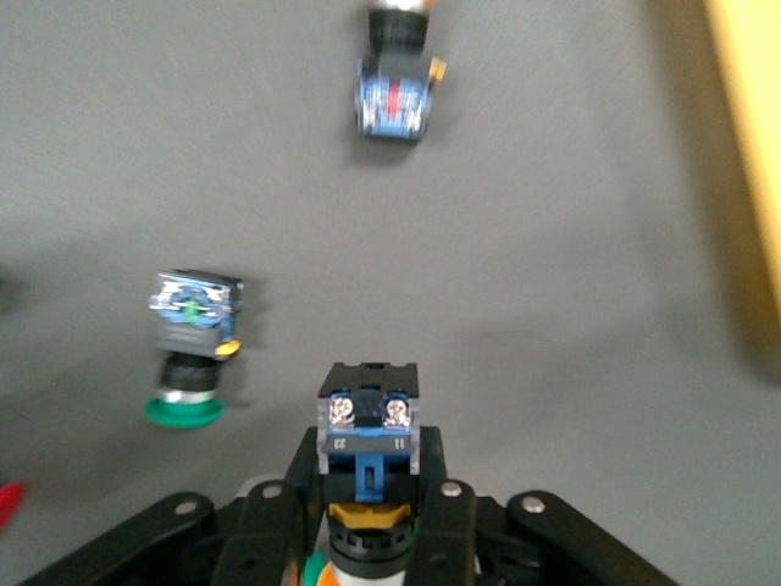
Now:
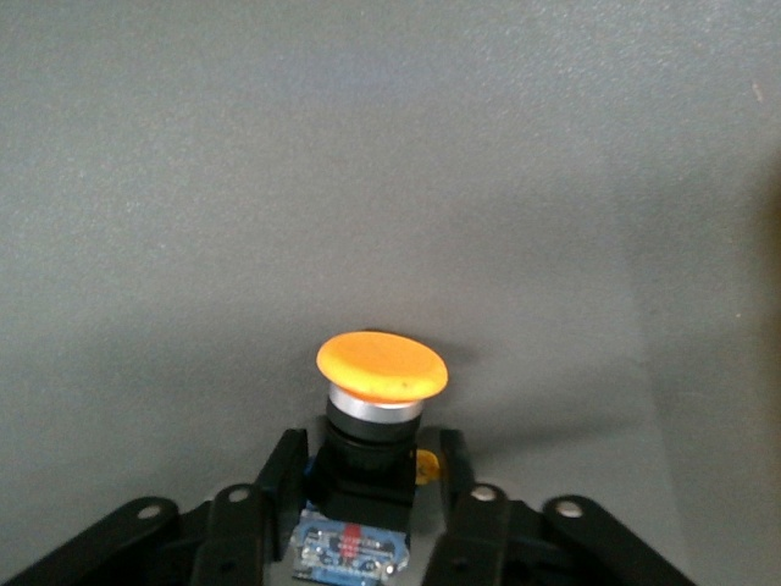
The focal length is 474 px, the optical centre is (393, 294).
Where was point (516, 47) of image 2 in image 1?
out of view
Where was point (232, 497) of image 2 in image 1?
on the gripper
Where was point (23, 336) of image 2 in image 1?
[137, 23]
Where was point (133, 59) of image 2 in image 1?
out of view
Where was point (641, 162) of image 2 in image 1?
out of view
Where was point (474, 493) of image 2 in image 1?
on the gripper
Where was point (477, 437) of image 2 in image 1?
[454, 65]
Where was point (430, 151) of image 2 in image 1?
out of view
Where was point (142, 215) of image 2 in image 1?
out of view
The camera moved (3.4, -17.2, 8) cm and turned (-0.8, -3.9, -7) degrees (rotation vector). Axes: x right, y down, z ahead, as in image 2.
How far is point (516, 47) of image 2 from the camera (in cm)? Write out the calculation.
In image 1: out of view, so can't triangulate
Estimated depth ≈ 14.3 cm
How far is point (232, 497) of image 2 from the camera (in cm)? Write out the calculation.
In image 1: it moves with the camera, so can't triangulate
Estimated depth ≈ 11.5 cm
